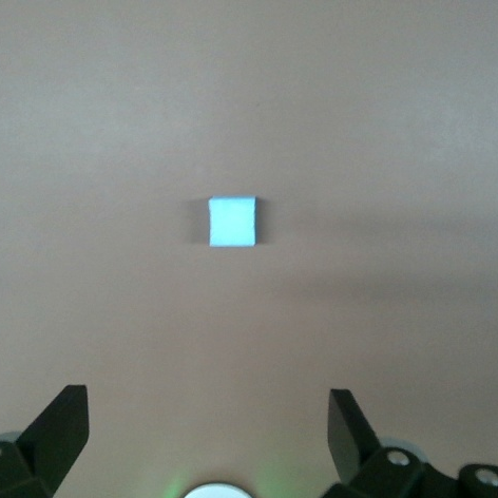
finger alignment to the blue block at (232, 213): Right by 7 mm and up by 87 mm
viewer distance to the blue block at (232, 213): 536 mm
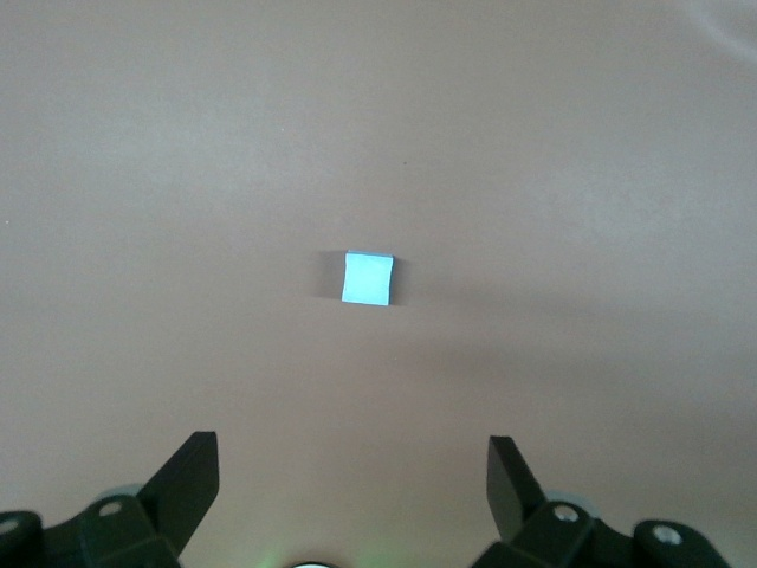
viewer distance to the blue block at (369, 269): 578 mm
